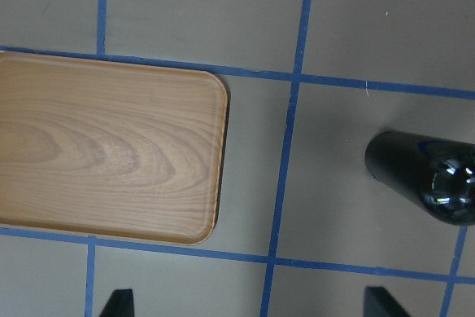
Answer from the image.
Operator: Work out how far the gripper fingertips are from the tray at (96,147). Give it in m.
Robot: Approx. 0.373 m
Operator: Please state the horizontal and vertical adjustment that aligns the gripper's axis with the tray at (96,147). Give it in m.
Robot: Left by 0.168 m and up by 0.041 m
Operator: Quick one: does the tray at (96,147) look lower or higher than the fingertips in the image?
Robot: Higher
